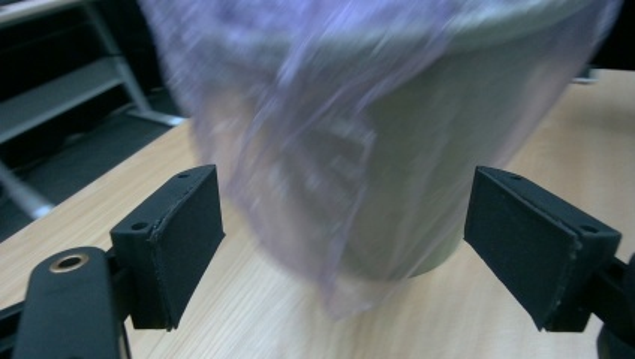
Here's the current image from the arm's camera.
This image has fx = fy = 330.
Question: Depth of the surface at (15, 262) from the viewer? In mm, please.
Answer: 331

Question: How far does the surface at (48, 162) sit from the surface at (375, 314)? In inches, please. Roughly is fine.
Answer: 84

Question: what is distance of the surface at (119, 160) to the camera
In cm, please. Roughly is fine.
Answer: 167

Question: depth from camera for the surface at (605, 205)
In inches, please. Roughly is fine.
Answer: 11

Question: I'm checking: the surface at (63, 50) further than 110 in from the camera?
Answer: No

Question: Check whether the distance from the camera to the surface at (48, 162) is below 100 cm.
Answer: No

